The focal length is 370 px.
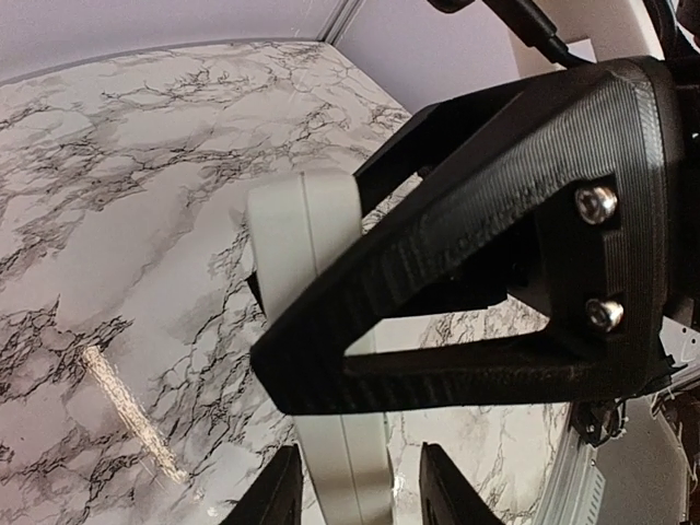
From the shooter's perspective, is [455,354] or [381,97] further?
[381,97]

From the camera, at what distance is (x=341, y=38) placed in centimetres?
66.3

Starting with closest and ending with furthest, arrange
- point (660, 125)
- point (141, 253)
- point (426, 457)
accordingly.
point (660, 125), point (426, 457), point (141, 253)

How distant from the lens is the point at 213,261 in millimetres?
277

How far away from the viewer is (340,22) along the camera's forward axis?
63.1 cm

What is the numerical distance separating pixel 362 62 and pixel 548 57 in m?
0.692

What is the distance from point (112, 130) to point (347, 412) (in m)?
0.360

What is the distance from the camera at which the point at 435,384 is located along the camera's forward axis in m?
0.061

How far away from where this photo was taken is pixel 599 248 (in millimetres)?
51

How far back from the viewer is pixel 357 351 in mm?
66

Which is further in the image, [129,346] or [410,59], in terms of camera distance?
[410,59]

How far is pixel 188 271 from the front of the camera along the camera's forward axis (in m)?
0.261

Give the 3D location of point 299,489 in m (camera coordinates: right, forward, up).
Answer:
(-0.016, 0.088, -0.060)

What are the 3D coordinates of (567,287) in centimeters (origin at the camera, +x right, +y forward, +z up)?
(3.8, 5.9, -0.3)

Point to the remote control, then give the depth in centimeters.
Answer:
[301,235], 6.0 centimeters

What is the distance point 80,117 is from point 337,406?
0.382 metres

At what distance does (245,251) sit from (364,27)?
1.905 feet

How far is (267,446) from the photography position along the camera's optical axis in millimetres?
223
